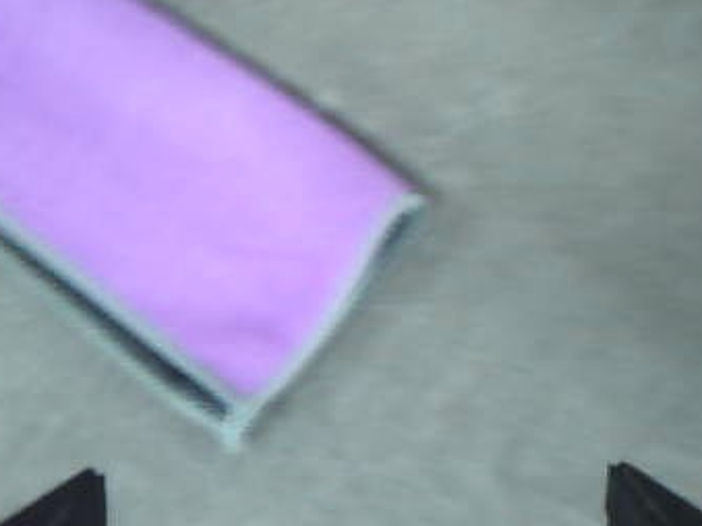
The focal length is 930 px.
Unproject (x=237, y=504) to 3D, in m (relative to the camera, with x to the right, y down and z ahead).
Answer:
(-0.041, 0.087, 0.338)

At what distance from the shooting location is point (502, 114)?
1.138 ft

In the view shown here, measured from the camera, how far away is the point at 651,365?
31.6cm

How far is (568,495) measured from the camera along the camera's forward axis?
31.3 cm

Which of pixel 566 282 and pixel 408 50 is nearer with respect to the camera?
pixel 566 282

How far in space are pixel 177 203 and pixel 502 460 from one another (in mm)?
155

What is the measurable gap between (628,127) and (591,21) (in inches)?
1.70

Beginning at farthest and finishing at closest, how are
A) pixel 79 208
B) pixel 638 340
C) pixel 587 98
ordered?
1. pixel 79 208
2. pixel 587 98
3. pixel 638 340

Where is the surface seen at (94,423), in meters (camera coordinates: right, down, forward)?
(-0.098, 0.061, 0.357)

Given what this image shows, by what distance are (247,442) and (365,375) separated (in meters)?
0.050

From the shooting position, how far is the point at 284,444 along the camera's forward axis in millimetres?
339

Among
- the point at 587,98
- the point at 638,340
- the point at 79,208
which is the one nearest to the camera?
the point at 638,340

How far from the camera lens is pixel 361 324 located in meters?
0.343

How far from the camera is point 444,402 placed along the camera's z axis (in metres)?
0.329

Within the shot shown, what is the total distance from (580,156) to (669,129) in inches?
1.24

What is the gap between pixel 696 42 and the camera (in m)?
0.335

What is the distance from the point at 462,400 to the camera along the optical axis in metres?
0.328

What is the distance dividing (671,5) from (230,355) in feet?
0.666

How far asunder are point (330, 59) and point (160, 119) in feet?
0.231

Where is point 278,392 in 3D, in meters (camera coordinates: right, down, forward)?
(-0.027, 0.048, 0.342)

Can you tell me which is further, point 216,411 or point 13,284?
point 13,284

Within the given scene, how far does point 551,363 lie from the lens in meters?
0.324

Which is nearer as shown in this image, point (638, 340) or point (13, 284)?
point (638, 340)
